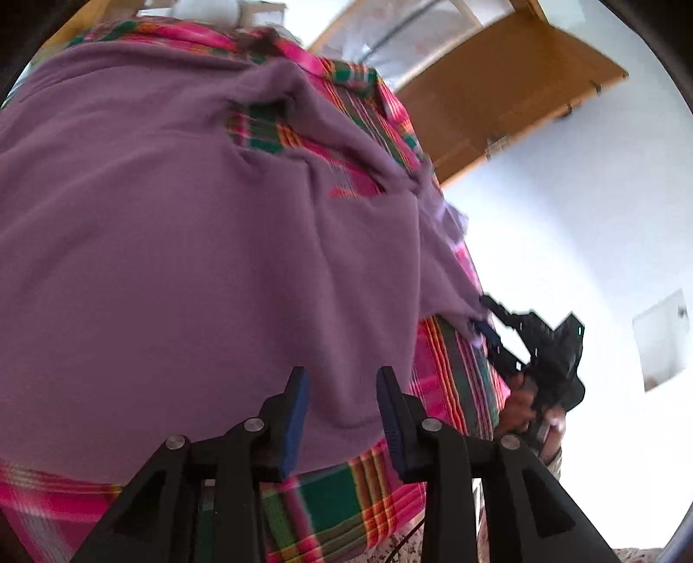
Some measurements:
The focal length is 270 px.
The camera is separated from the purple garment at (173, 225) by 13 cm.
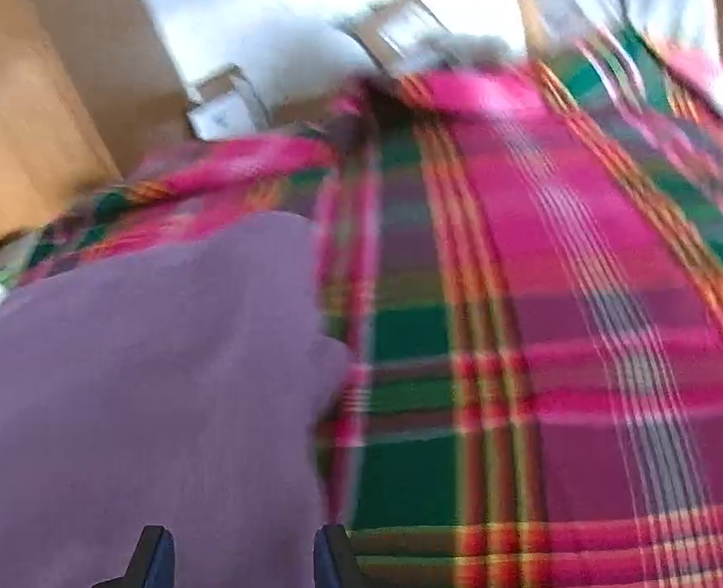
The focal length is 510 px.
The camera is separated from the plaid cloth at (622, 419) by 17 cm.
